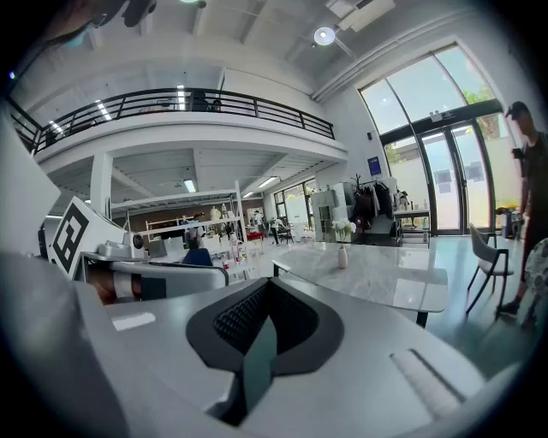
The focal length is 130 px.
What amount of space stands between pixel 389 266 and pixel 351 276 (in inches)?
9.95

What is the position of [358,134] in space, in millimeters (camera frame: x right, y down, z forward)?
(2454, -2325, 2953)

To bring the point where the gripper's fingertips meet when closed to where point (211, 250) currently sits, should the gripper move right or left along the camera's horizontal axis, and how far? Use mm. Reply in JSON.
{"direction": "left", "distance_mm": 852}

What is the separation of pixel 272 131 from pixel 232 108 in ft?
3.23

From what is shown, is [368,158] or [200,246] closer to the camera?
[200,246]

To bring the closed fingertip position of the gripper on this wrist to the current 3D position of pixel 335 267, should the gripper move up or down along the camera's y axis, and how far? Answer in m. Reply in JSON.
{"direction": "down", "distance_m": 0.275}

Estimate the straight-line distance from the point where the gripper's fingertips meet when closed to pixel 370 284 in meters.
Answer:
0.66

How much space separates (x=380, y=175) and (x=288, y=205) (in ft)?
11.97

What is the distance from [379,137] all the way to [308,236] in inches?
163.56

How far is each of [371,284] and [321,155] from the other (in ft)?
10.45

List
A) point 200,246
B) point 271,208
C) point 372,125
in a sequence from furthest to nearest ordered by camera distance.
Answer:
point 271,208, point 372,125, point 200,246

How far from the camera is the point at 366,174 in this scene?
119.93 inches

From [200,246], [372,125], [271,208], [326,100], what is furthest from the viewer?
[271,208]

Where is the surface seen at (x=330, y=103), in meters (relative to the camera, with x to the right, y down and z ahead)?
(1.974, -3.785, 3.347)

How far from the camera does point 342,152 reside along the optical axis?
11.090ft

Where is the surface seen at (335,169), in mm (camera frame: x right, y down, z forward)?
(2061, -1519, 3889)

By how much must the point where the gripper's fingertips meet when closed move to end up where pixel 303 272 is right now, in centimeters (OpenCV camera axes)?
(20.4, 30.5, 66.6)

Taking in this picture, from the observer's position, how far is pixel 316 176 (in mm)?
4643

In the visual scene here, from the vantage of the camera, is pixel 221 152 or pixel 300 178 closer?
pixel 221 152

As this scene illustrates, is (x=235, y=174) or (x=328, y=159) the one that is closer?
(x=328, y=159)

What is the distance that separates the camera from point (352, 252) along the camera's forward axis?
2.954 feet

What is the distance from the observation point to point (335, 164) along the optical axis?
12.627 feet

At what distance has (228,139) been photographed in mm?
1816

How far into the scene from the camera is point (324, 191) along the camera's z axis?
3.92m

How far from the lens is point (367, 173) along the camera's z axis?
9.842ft

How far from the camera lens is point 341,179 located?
3.76 meters

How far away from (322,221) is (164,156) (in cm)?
445.6
